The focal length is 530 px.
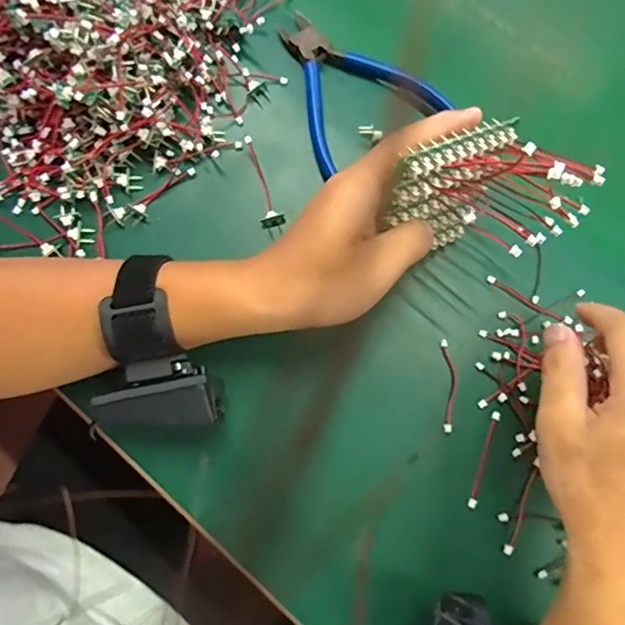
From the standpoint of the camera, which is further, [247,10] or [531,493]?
[247,10]

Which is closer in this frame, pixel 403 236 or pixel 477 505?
pixel 403 236

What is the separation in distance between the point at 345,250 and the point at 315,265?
0.055 ft

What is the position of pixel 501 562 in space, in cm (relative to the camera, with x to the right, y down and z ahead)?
(10.9, 14.4, 30.6)

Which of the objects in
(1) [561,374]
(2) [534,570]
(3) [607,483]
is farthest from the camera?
(2) [534,570]

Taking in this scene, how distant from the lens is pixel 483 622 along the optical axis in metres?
0.256

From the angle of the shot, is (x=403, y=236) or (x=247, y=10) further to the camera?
(x=247, y=10)

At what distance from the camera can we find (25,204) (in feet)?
1.136

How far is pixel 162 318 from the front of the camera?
27.6 centimetres

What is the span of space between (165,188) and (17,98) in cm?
10.3

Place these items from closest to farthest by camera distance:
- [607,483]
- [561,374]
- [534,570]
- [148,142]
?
[607,483] < [561,374] < [534,570] < [148,142]

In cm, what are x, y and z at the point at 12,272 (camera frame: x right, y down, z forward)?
(-16.8, -2.2, 29.7)

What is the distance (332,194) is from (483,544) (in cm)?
21.8

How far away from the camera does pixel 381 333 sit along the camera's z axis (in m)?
0.334

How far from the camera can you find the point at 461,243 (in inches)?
13.81

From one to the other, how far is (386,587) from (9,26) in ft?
1.285

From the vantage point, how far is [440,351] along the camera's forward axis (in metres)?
0.331

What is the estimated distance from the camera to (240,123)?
1.192 feet

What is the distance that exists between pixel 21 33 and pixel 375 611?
0.395 m

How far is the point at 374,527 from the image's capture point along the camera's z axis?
31.4cm

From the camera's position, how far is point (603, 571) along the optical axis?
22.5cm

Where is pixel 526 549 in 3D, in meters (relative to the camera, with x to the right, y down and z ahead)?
(0.124, 0.137, 0.307)

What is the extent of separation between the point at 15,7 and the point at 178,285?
0.629 ft
